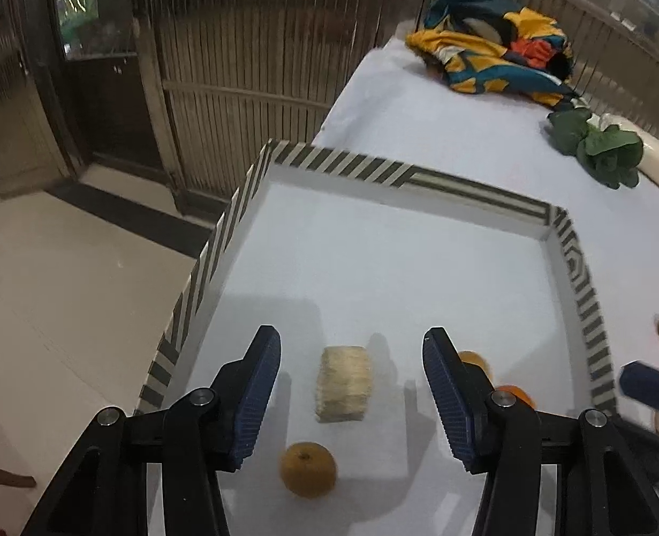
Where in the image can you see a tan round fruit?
(472, 360)

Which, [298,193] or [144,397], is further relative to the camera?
[298,193]

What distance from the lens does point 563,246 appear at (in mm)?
194

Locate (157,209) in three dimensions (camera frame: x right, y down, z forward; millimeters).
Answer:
(-748, -245, 1273)

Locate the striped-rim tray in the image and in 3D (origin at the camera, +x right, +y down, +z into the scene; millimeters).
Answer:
[582,304], at (160, 25, 164)

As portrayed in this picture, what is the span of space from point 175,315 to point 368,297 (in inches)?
4.08

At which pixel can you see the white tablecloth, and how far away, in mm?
(462, 121), 323 mm

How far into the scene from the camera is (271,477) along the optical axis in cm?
12.7

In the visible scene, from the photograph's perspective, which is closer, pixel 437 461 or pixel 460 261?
pixel 437 461

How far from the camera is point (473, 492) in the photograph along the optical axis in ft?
0.408

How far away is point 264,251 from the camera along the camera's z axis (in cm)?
19.9

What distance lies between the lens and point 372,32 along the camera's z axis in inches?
21.25

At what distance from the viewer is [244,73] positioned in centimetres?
70.9

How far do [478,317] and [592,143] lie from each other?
1.047 ft

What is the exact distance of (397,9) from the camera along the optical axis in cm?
48.1

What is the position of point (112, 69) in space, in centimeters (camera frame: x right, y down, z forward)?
(-85.7, -74.4, 89.4)

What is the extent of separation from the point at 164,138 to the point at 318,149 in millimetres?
1012

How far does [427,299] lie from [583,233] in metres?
0.190

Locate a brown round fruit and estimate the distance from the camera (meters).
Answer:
(309, 470), 0.113 meters

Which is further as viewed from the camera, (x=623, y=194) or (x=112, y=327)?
(x=112, y=327)

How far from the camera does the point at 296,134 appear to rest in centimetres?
82.2
